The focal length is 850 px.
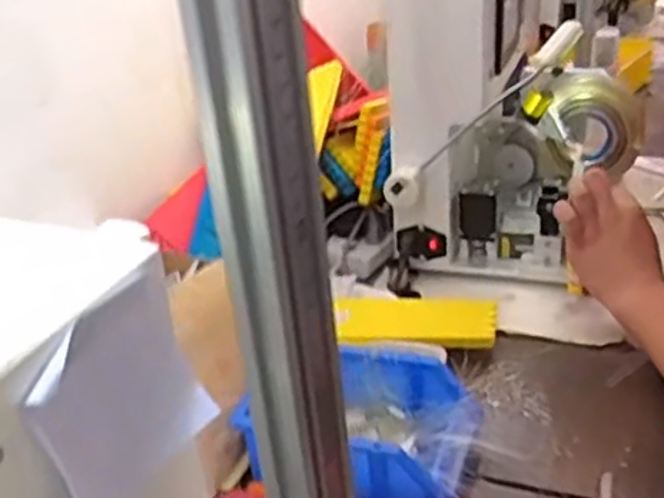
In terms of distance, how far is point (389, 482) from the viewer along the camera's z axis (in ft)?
2.083

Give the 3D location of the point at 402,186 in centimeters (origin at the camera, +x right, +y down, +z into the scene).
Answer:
(7.7, -6.5, 89.1)

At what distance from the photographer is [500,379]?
2.614 feet

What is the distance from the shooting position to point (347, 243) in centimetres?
100.3

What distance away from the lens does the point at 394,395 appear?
28.20 inches

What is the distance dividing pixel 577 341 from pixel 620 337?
43mm

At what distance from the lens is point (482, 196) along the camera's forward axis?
91.5 cm

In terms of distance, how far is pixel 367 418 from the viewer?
718mm

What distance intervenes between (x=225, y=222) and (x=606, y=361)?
626 millimetres

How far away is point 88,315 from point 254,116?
10.9 cm

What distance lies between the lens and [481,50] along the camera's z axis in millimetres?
834

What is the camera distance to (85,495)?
0.312 m

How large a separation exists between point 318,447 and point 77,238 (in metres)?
0.136

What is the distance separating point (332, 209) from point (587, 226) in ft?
1.013

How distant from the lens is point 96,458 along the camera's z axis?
1.041ft

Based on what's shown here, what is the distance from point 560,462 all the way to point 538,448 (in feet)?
0.079

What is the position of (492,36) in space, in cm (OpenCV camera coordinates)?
(16.5, -21.4, 85.9)

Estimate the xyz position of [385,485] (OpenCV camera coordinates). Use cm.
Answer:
(4.2, 17.9, 63.6)
